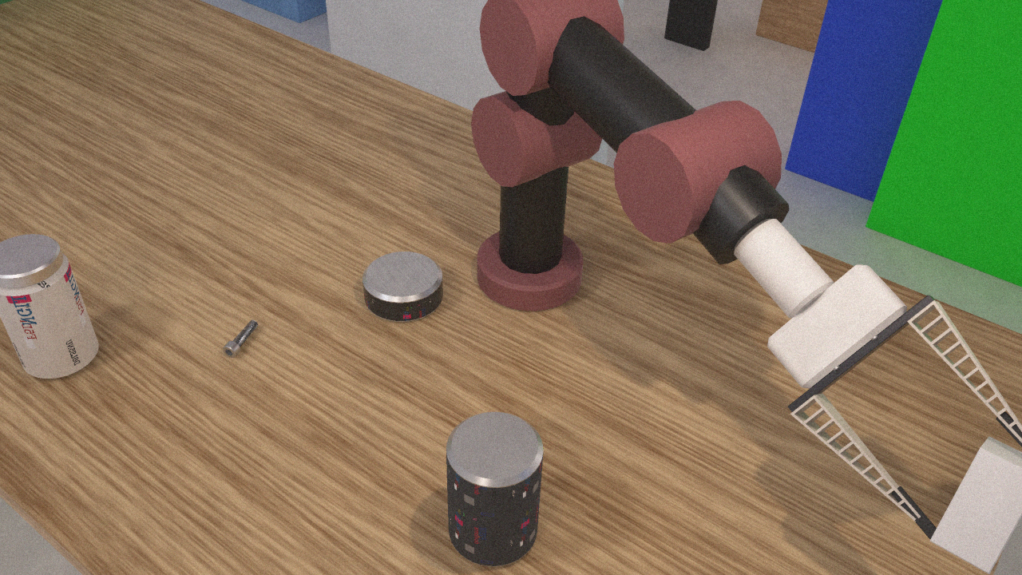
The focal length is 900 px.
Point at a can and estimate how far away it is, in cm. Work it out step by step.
Position in the image: (493, 487)
Endpoints: (447, 489), (540, 489)
Span in pixels = 540 − 447 = 93 px
True span ≈ 7.0 cm
Distance from the camera = focal length × true span / span in pixels = 900 × 7.0 / 93 = 67.7 cm
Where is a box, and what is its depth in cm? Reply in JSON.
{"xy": [984, 507], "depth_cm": 56.1}
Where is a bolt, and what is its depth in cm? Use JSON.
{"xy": [239, 339], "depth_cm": 90.8}
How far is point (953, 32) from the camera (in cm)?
200.0
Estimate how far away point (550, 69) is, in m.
0.774
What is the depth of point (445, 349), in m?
0.921
